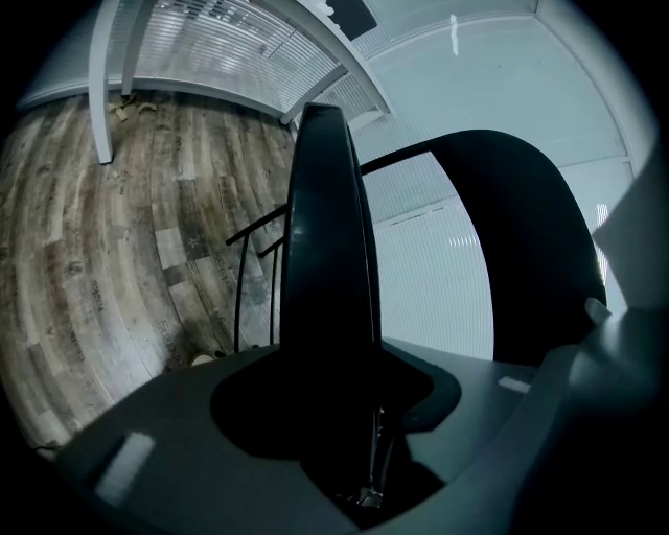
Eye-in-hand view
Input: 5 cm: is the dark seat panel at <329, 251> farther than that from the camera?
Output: yes
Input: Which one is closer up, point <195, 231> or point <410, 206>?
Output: That would be point <195, 231>.
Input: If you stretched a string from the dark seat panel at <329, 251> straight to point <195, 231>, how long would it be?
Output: Roughly 70.8 cm.
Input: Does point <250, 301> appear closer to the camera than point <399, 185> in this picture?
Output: yes
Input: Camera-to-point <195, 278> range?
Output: Point <195, 278> sits about 49.0 cm away.
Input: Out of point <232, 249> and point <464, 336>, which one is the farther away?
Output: Point <464, 336> is deeper.
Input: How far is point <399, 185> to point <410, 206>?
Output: Roughly 13.9 cm in a straight line.
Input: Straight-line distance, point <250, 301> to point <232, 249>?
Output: They're about 24.6 cm apart.
